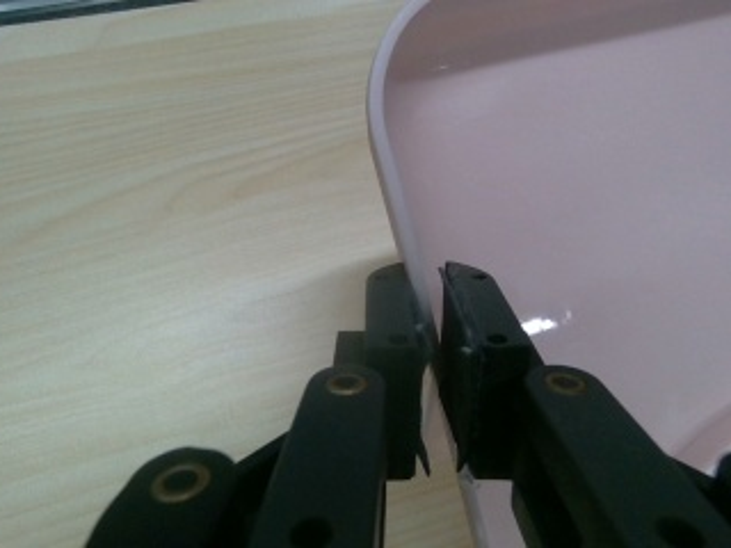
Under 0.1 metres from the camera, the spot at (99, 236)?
no
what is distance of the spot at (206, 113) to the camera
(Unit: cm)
~25.9 centimetres
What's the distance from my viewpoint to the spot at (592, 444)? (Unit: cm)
~6.0 centimetres
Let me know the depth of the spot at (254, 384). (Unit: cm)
~23.7 centimetres
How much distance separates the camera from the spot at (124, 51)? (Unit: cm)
~25.9 centimetres
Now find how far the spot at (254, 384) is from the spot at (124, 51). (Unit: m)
~0.185 metres
